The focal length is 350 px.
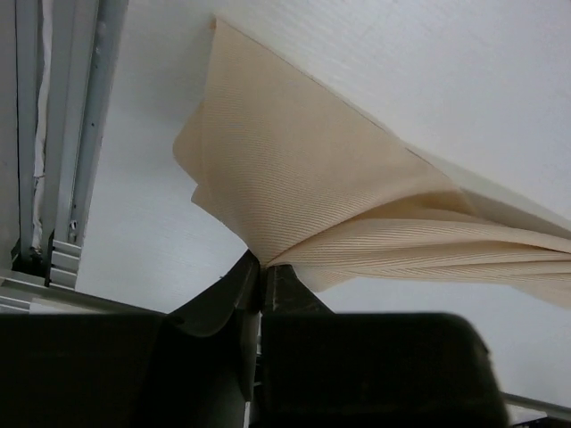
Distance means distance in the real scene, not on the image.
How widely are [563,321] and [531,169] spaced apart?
9.51 inches

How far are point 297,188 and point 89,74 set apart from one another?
13.8cm

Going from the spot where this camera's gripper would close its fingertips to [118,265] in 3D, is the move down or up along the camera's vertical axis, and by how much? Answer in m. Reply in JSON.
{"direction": "down", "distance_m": 0.024}

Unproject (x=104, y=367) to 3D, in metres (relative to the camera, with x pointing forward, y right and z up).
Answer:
(0.031, -0.016, -0.014)

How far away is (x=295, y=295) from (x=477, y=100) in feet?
0.52

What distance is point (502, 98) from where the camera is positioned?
0.597 feet

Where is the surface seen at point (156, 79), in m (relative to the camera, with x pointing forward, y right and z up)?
(0.179, -0.063, 0.071)

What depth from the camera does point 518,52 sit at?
0.17 meters

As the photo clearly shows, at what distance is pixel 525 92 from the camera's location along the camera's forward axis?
179 mm

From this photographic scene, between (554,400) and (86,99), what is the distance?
0.75 metres

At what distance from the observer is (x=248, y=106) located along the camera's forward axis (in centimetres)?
16.7

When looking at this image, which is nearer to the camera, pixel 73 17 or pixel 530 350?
pixel 73 17

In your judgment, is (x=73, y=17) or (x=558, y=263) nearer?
(x=73, y=17)

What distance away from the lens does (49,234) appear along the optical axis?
0.34 meters

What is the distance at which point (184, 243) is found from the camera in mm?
277

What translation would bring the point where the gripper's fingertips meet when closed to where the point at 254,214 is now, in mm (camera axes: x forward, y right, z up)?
(6, -5, 18)

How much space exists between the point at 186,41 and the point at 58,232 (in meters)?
0.22

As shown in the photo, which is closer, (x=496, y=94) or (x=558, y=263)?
(x=496, y=94)

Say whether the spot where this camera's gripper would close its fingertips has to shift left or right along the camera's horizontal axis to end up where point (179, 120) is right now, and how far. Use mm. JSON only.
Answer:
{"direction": "left", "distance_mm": 50}

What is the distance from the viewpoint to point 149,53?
16.9 centimetres

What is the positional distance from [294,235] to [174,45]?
4.23 inches

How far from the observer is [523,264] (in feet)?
0.80

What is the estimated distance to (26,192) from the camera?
30.1 centimetres

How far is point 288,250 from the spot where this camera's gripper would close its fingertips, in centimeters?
1.1

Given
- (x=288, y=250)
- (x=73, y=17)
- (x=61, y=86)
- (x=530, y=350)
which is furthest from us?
(x=530, y=350)

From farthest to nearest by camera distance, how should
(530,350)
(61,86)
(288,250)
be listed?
(530,350) → (61,86) → (288,250)

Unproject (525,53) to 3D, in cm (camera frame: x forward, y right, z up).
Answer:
(16.5, 11.8, 7.9)
